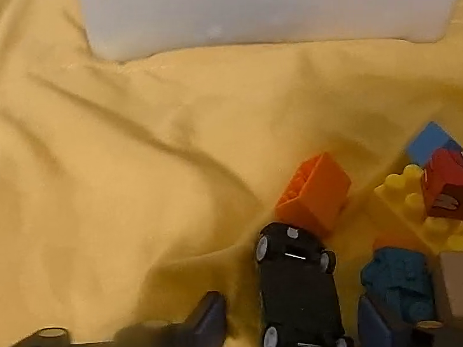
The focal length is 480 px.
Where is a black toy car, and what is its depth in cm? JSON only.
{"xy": [305, 342], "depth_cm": 14.6}
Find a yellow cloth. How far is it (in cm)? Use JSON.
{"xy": [1, 184], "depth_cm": 19.0}
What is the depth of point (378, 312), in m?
0.124
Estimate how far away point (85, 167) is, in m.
0.200
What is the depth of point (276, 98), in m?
0.237
